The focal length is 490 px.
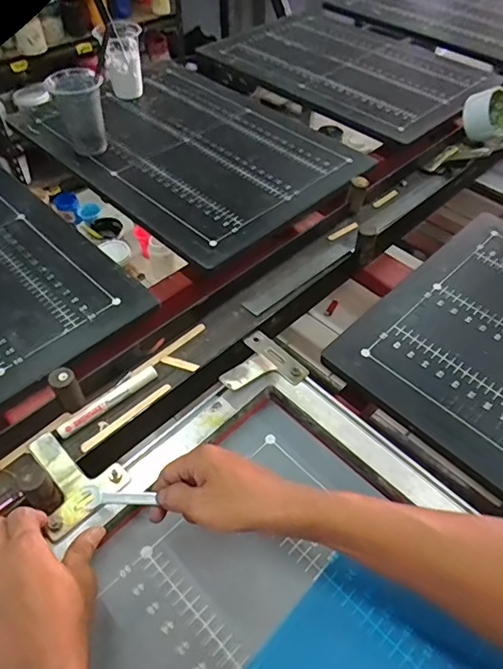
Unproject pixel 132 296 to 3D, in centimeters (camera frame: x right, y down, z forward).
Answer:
(-15.7, -5.1, 64.4)

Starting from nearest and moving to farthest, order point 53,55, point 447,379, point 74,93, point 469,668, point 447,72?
point 469,668, point 447,379, point 74,93, point 447,72, point 53,55

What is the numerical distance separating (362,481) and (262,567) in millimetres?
127

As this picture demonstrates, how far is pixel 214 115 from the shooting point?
98.2 centimetres

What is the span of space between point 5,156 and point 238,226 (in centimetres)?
171.6

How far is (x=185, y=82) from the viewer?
1.089m

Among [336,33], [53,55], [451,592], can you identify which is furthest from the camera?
[53,55]

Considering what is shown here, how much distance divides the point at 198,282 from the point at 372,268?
254 mm

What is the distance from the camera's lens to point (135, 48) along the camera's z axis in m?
0.972

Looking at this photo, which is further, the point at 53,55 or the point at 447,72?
the point at 53,55

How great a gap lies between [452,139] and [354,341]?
528 mm

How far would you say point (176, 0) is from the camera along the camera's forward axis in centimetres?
210.7

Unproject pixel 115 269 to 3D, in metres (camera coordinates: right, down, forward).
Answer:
(-0.188, -0.089, 0.672)

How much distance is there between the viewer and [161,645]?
0.392 metres

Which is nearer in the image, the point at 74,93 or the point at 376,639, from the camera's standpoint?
the point at 376,639

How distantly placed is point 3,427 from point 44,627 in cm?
27.7

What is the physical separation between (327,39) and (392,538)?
4.230 ft

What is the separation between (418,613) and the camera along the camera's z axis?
1.330 feet

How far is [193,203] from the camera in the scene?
78.9 centimetres

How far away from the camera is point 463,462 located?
19.70 inches

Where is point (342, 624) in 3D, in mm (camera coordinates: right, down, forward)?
(76, 241, 403)

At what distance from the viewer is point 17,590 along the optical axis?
1.097 feet

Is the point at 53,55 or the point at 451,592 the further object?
the point at 53,55
